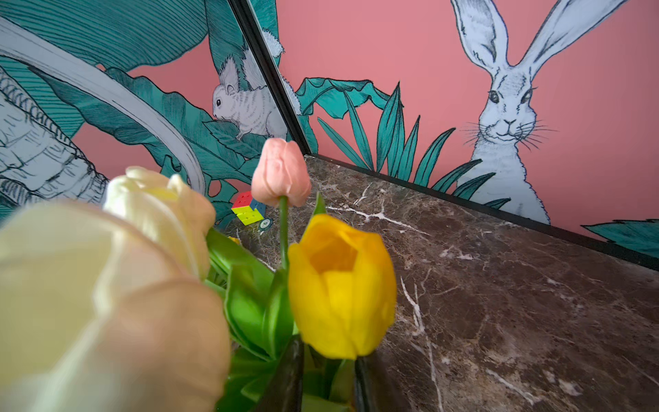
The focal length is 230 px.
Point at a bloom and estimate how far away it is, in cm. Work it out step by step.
Position in the image: (280, 178)
Edges: (276, 206), (290, 141)
Size in pixels = √((290 − 276)² + (206 − 141)²) = 66 px
Actual size ≈ 3.8 cm
Distance from the camera = focal length × actual size / size in pixels = 230 × 3.8 / 66 = 13.2 cm
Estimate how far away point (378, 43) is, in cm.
37.5
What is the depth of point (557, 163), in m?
0.306
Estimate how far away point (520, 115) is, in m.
0.302
